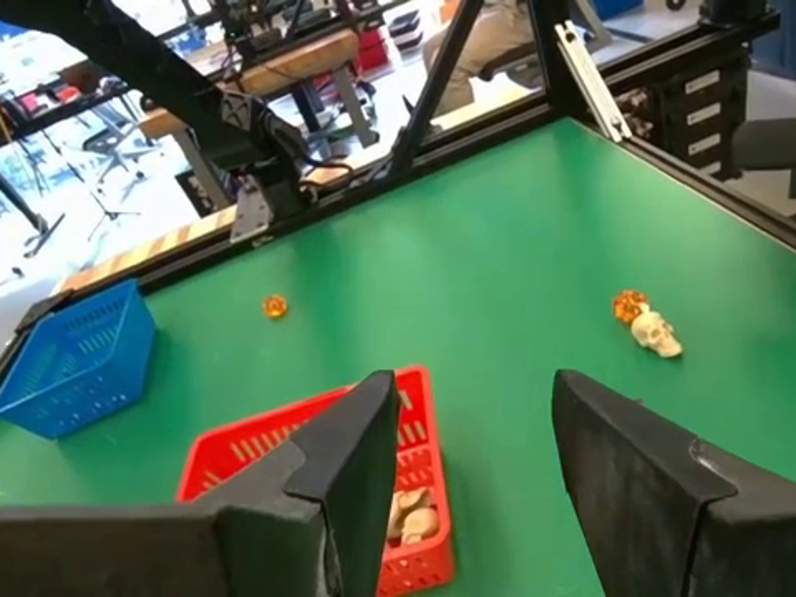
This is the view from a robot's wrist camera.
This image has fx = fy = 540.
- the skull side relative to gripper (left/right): right
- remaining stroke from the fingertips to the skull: 20.8 cm
